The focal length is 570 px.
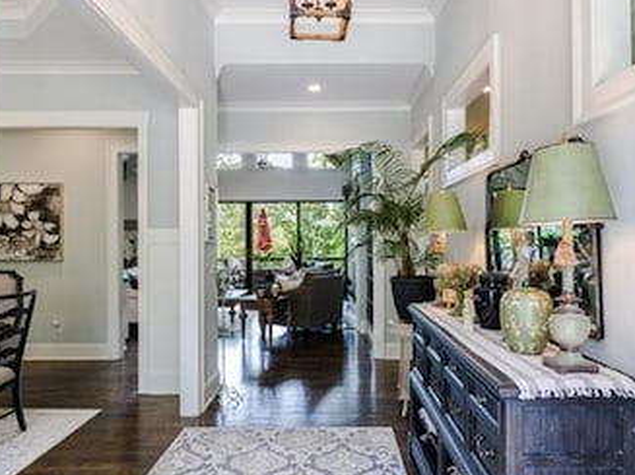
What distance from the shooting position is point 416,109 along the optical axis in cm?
636

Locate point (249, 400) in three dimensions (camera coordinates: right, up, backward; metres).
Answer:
(-0.57, -1.38, -4.85)

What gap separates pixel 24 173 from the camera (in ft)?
21.3

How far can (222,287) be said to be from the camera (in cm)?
1008

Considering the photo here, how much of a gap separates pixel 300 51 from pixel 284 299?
364cm

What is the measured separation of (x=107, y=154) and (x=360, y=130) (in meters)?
2.90

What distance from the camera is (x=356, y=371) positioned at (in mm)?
5880

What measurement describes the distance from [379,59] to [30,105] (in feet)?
10.8

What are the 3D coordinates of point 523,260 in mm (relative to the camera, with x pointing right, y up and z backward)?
(816, -93, -2250)

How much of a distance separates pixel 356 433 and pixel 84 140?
4.57 m

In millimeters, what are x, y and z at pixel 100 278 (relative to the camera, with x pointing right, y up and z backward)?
(-2436, -459, -6462)

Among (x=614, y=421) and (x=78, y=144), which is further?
(x=78, y=144)

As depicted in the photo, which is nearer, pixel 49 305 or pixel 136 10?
pixel 136 10

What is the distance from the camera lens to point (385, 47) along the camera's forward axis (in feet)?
16.8

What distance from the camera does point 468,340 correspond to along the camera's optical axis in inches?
91.0

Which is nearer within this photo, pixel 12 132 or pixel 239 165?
pixel 12 132

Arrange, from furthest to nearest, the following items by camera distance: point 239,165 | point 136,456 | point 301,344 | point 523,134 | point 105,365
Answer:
point 239,165 → point 301,344 → point 105,365 → point 136,456 → point 523,134

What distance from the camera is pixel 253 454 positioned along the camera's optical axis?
3586 millimetres

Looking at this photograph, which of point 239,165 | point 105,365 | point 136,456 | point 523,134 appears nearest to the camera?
point 523,134

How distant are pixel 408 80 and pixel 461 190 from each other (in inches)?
82.2

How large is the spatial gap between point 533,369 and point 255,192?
9.97 m

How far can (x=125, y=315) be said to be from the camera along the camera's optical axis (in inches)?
262

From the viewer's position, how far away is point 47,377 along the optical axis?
576 cm
